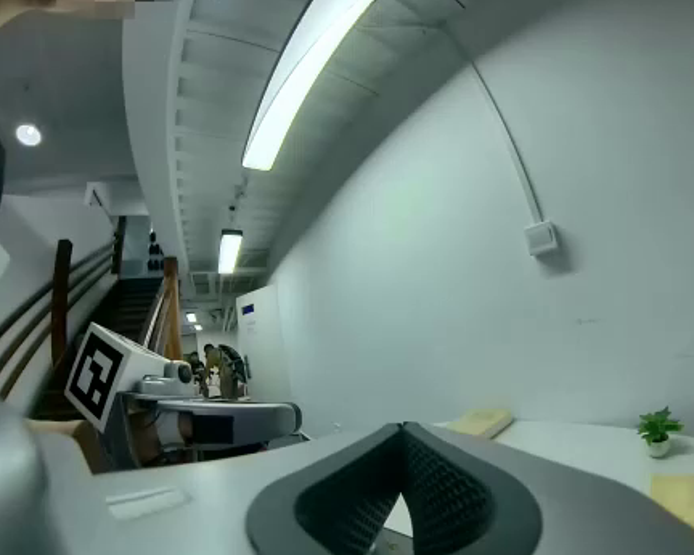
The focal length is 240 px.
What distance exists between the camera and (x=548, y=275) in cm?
56.7

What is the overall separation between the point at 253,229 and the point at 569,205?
3010 mm

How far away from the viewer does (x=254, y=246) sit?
133.95 inches

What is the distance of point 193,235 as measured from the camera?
9.177 ft

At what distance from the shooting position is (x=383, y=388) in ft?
4.202

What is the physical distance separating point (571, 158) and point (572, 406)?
2.511ft

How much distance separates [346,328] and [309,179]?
145.3 cm

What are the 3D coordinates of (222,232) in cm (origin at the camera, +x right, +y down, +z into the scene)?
(-117.1, -43.1, 227.9)

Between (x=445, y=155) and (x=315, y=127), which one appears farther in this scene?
(x=315, y=127)

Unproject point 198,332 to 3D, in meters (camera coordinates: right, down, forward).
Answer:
(-2.779, 0.922, 4.295)

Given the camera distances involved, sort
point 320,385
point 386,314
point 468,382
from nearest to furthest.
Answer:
point 468,382 → point 386,314 → point 320,385

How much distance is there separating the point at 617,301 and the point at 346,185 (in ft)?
5.186

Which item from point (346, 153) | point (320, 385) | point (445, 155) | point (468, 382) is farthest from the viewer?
point (320, 385)

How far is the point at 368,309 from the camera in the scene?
1396 mm

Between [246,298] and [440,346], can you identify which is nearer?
[440,346]

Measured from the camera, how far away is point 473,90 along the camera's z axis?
31.19 inches

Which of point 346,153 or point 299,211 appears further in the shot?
point 299,211

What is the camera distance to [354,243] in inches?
60.17

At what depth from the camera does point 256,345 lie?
3.379m

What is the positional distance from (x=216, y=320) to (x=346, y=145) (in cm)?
399.7

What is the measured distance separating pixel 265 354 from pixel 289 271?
4.341 feet

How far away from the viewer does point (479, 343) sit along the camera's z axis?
768 millimetres

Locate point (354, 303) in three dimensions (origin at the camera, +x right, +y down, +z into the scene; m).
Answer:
(0.042, 0.160, 1.532)
